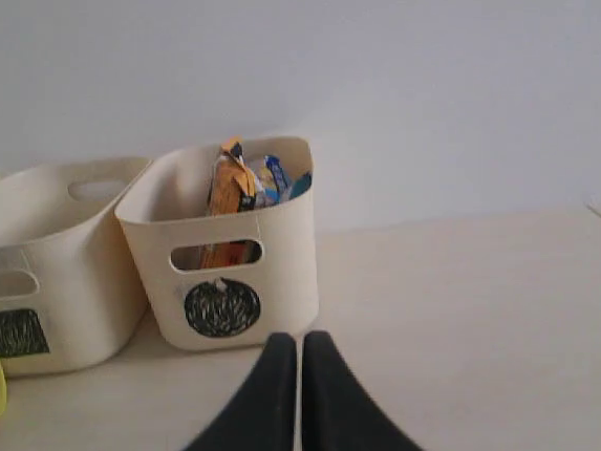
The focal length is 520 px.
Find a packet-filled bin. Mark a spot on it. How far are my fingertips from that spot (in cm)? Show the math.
Where the fingertips would meet: at (300, 366), depth ≈ 12.0 cm
Packet-filled bin: at (232, 306), depth ≈ 46.3 cm
Ahead = object depth − fingertip depth = 46.3 − 12.0 = 34.3 cm
Right of the fingertips ≈ -6.3 cm
Down from the fingertips ≈ 3.8 cm
Straight-line distance = √(ahead² + right² + down²) = √(34.3² + (-6.3)² + 3.8²) = 35.1 cm
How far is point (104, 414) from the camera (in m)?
0.434
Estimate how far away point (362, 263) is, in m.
0.618
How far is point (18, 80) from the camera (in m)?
0.608
